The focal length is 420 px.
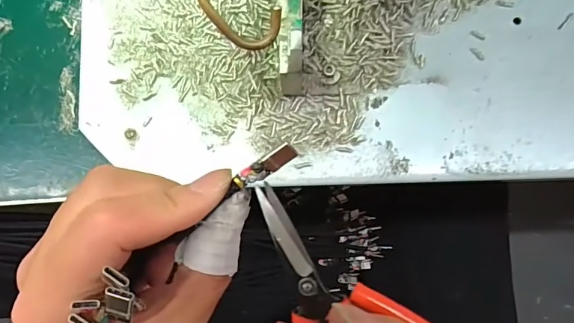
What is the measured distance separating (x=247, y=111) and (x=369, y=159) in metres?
0.069

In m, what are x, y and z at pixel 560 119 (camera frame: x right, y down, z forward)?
(0.137, -0.021, 0.222)

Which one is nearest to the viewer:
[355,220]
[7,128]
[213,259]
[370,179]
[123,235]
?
[123,235]

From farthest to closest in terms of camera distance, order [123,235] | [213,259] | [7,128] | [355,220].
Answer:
[355,220]
[7,128]
[213,259]
[123,235]

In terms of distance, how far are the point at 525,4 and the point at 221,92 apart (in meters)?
0.166

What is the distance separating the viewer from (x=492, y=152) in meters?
0.221

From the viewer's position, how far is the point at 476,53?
0.228 m

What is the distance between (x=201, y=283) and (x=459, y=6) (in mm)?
194

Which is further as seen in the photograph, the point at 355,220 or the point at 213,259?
the point at 355,220

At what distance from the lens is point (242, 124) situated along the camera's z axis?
8.92 inches

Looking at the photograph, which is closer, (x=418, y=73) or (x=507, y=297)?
(x=418, y=73)

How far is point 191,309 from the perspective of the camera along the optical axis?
5.69 inches

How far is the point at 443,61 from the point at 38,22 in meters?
0.239

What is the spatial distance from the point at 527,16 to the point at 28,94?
284 millimetres

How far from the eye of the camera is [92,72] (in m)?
0.234

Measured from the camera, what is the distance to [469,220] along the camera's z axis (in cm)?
50.5

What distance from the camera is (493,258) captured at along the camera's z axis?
47.4 centimetres

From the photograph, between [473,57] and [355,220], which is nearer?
[473,57]

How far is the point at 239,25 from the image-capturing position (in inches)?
9.05

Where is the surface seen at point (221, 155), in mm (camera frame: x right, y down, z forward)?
(-35, -3, 226)

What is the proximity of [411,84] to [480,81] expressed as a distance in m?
0.035

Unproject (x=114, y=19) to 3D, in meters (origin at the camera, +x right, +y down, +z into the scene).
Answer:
(-0.098, -0.081, 0.236)

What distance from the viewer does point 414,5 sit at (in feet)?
0.759
